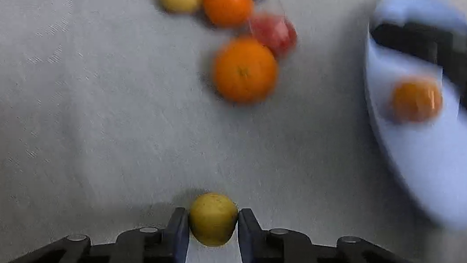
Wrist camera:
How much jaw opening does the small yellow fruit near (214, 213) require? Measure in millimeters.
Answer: Best guess: 20mm.
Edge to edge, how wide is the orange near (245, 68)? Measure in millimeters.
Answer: About 38mm.
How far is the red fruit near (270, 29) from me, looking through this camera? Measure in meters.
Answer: Roughly 0.194m from the viewpoint.
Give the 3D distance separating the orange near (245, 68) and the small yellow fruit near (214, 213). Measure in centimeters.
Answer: Straight line: 8.3cm.
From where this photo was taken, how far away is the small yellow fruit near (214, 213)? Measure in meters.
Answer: Somewhere near 0.139m.
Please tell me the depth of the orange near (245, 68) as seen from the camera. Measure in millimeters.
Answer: About 180mm from the camera.
